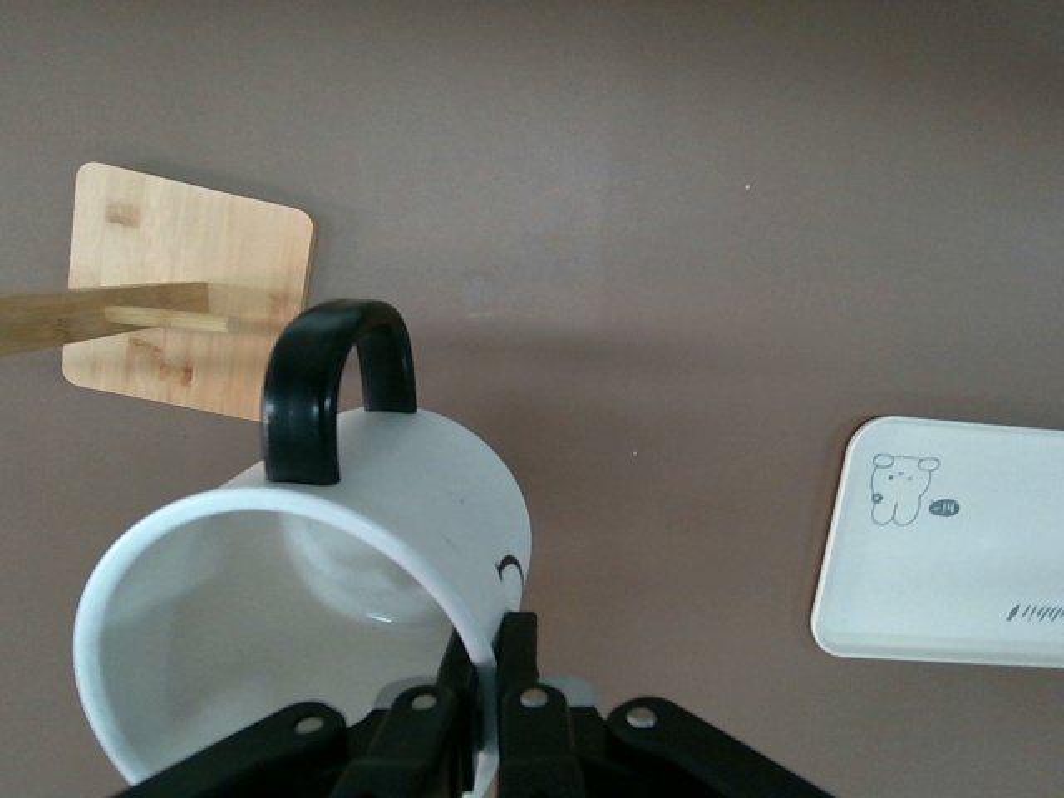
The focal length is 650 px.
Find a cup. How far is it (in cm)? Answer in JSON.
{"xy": [293, 582], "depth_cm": 19.8}
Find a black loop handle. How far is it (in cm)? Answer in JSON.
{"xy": [301, 394], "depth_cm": 12.6}
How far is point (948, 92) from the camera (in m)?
0.475
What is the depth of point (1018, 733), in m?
0.606
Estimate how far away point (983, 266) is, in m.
0.505
